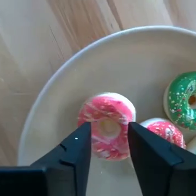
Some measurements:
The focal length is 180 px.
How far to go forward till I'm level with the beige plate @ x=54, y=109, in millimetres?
Roughly 22 mm
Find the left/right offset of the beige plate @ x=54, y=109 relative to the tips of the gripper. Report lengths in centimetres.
4.1 cm to the left
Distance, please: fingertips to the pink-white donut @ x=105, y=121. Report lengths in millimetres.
Roughly 18 mm
